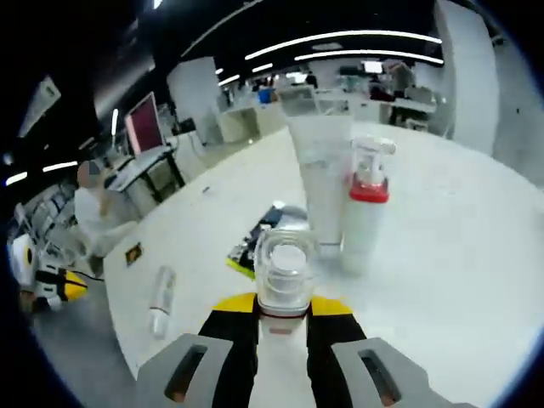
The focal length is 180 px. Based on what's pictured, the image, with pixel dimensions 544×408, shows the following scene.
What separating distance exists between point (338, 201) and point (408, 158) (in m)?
0.44

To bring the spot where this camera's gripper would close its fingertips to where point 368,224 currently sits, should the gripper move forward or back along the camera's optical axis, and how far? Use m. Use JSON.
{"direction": "forward", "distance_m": 0.030}

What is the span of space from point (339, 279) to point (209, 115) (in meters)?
4.44

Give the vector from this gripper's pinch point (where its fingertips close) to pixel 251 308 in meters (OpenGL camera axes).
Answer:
(-0.028, 0.007, 0.047)

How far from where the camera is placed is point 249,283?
0.24 meters

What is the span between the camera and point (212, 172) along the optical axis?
580 mm

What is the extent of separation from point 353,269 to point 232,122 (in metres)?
3.56

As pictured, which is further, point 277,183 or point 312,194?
point 277,183

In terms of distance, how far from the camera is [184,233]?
1.151ft

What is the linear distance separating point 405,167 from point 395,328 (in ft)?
1.35

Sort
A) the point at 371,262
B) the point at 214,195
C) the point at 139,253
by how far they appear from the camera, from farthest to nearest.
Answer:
1. the point at 214,195
2. the point at 139,253
3. the point at 371,262

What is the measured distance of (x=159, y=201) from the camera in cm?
143.0

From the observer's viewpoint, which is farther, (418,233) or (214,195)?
(214,195)

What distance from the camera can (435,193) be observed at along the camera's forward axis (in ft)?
0.99

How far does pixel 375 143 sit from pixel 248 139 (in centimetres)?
356.2

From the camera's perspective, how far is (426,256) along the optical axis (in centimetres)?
20.3

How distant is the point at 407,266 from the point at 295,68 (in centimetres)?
536.2

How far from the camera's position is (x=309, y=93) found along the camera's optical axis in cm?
147.0

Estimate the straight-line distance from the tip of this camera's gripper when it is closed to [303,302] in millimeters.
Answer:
48

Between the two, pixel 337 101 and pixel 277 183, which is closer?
pixel 277 183

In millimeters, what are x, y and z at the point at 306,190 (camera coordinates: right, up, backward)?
(24, 23, -189)

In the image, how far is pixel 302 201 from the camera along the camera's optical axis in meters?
0.36

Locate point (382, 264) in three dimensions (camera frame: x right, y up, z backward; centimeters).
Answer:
(13.7, -7.3, -21.7)

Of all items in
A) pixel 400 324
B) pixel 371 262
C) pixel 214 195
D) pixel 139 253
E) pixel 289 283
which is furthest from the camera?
pixel 214 195

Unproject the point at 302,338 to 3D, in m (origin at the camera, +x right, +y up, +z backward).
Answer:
(0.021, -0.142, -0.166)

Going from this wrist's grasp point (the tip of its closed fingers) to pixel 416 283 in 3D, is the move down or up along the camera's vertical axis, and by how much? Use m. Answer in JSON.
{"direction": "down", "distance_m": 0.040}

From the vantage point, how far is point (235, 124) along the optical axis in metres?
3.12
